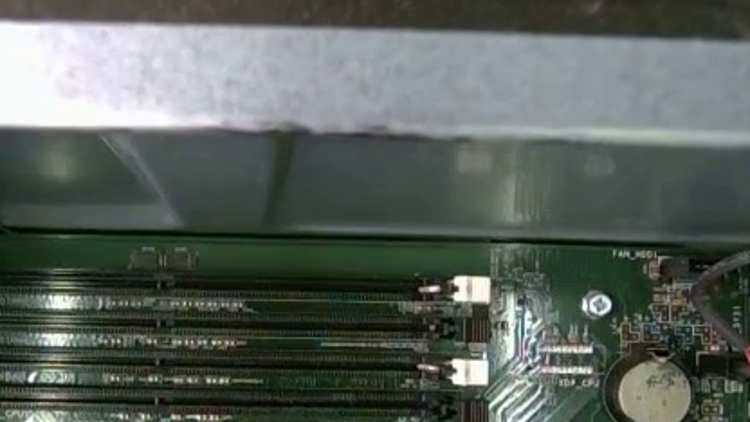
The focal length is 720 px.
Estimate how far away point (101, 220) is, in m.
0.191
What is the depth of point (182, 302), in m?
0.191
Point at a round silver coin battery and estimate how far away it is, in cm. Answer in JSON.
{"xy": [648, 394], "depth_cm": 19.0}
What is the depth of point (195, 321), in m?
0.191
